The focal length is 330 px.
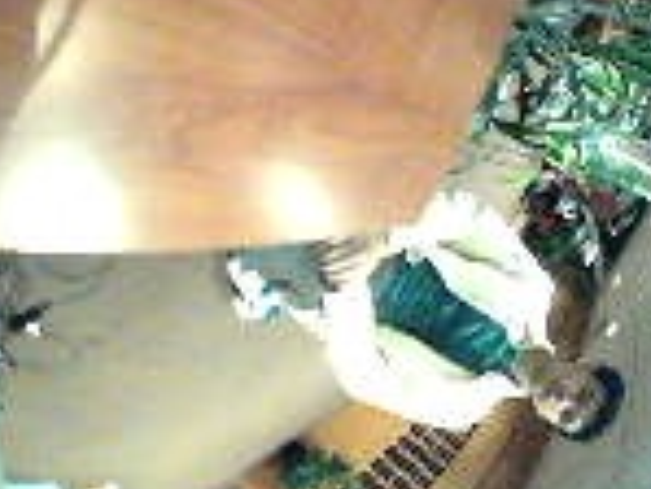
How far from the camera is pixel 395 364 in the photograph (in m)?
0.76

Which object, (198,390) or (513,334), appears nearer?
(513,334)

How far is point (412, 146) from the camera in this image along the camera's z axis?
0.26m

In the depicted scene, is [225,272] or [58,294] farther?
[225,272]

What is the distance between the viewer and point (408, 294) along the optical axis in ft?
2.46

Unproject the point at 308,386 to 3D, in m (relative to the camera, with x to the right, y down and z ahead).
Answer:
(-0.156, 1.295, 3.003)

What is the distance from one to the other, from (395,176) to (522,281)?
0.64 m

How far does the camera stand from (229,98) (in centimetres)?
13.0

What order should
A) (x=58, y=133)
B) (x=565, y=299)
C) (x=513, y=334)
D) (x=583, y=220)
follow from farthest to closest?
(x=565, y=299) > (x=583, y=220) > (x=513, y=334) > (x=58, y=133)

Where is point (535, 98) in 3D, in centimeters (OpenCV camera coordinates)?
(57.6, -35.9, 72.6)

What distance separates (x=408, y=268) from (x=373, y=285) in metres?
0.09

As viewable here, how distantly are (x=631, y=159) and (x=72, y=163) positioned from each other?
4867 millimetres

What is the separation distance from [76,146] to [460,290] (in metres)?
0.76

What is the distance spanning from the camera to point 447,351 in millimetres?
729

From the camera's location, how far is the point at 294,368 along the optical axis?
100.11 inches

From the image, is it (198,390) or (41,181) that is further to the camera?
(198,390)

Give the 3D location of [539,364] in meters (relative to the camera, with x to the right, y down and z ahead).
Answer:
(0.488, 0.314, 0.699)

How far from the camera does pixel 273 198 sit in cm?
18.8

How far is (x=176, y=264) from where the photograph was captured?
117.9cm

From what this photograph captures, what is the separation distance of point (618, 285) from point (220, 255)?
7.67 metres

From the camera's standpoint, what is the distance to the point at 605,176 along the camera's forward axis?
3317mm

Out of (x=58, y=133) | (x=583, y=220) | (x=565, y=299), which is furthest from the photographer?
(x=565, y=299)

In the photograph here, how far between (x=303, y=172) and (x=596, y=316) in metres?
8.13
